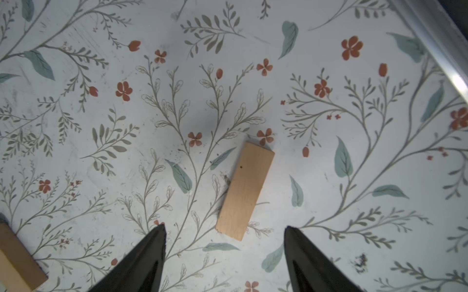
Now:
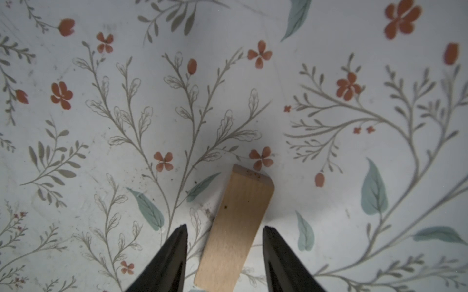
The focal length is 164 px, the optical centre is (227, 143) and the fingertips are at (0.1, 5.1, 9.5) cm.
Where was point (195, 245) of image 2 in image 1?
[215, 204]
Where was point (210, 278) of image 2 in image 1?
[228, 223]
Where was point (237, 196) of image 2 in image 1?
[249, 159]
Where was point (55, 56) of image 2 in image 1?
[123, 64]
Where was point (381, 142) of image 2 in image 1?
[345, 125]
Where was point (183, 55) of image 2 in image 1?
[213, 66]
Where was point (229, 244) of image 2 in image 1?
[243, 195]
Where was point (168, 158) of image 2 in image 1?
[198, 137]
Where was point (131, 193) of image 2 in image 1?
[168, 164]
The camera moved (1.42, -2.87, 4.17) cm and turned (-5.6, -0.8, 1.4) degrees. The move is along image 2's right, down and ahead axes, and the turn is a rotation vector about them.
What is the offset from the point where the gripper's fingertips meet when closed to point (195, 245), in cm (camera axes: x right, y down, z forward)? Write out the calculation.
In image 1: (215, 204)
Lens distortion: small
With the camera's turn undone = (215, 204) rotated by (5.6, 0.8, -1.4) degrees = (219, 187)
Shift in y = 187 - 245 = -58 px
Pixels from centre = 187 - 143 = 44 px
Depth = (focal length * move down - pixels from centre * move ahead) / shift = (164 * (-2.87) - 44 * 4.17) / (-58) = (-470.68 - 183.48) / (-58) = -654.16 / (-58) = 11.3 cm
Right of the camera: about -2.2 cm
Down from the camera: about 6.6 cm
Offset = (right, down, depth) - fingertips = (-2.2, 6.6, 11.3) - (0.1, 5.1, 9.5) = (-2.3, 1.5, 1.8) cm
Would the fingertips close on that exact spot? no
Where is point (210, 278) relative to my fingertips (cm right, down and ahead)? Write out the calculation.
In image 1: (228, 223)
Lens distortion: small
With the camera's turn undone = (228, 223) rotated by (5.6, 0.8, -1.4) degrees = (232, 204)
Shift in y = 204 - 278 = -74 px
Pixels from centre = 204 - 143 = 61 px
Depth = (focal length * move down - pixels from centre * move ahead) / shift = (164 * (-2.87) - 61 * 4.17) / (-74) = (-470.68 - 254.37) / (-74) = -725.05 / (-74) = 9.8 cm
Right of the camera: about -1.0 cm
Down from the camera: about 7.6 cm
Offset = (right, down, depth) - fingertips = (-1.0, 7.6, 9.8) - (0.1, 5.1, 9.5) = (-1.1, 2.5, 0.3) cm
Would the fingertips close on that exact spot? no
